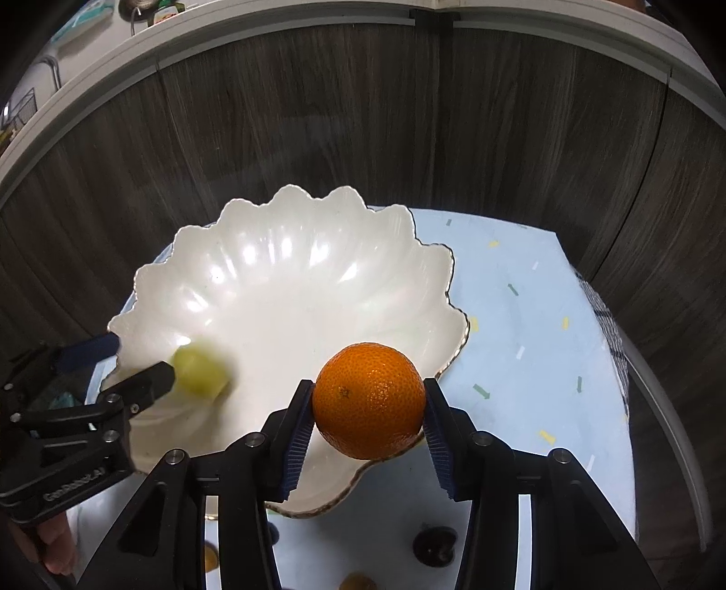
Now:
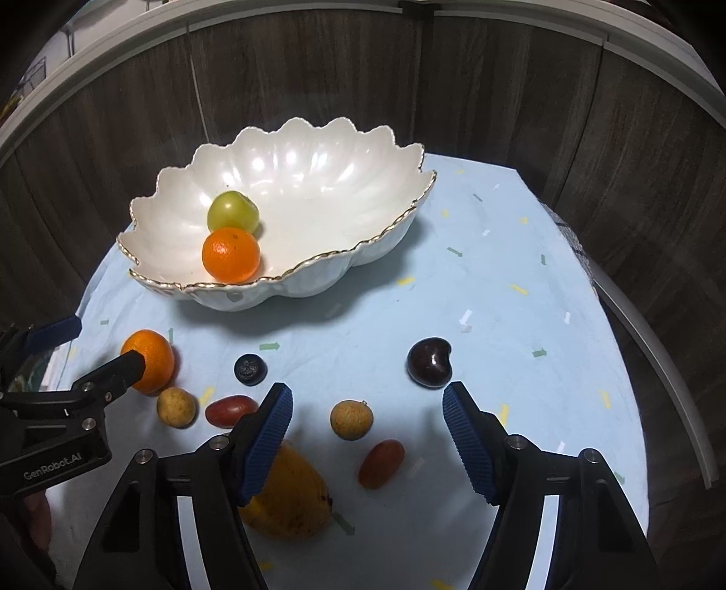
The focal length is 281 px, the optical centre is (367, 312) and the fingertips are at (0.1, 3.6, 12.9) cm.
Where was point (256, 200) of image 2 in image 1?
[250, 304]
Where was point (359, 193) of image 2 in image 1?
[369, 303]
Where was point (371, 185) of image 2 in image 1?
[383, 292]
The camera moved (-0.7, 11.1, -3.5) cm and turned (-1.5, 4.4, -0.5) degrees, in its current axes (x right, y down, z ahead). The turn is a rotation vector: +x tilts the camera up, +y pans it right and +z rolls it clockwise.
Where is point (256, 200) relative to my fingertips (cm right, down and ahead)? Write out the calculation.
Match in image 1: (250, 304)
Lens distortion: too large to triangulate
Depth: about 28.3 cm
Right of the camera: about -12.6 cm
Down from the camera: about -12.8 cm
From the fingertips = (right, down, depth) - fingertips = (-12.6, -12.8, 28.3) - (0.1, 3.6, 12.9) = (-12.7, -16.4, 15.4) cm
Between the fingers? no
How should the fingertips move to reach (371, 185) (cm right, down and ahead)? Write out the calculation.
Match in image 1: (383, 292)
Lens distortion: too large to triangulate
Depth: about 27.1 cm
Right of the camera: about 0.4 cm
Down from the camera: about -13.3 cm
From the fingertips = (right, down, depth) - fingertips = (0.4, -13.3, 27.1) - (0.1, 3.6, 12.9) = (0.3, -16.9, 14.2) cm
Between the fingers? no
